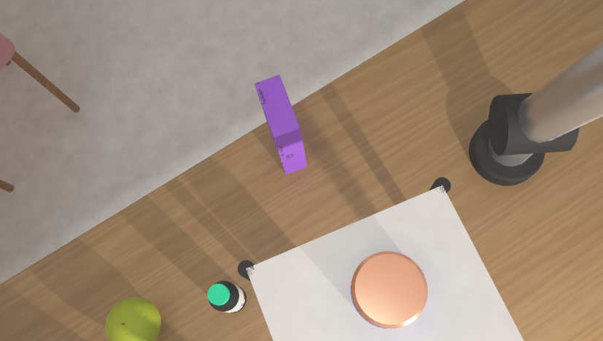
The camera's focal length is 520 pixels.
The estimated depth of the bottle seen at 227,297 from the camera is 75.2 cm.
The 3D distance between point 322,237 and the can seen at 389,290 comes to 10.5 cm.
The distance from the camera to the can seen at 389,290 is 58.3 cm.
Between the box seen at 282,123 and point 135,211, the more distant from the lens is point 135,211.
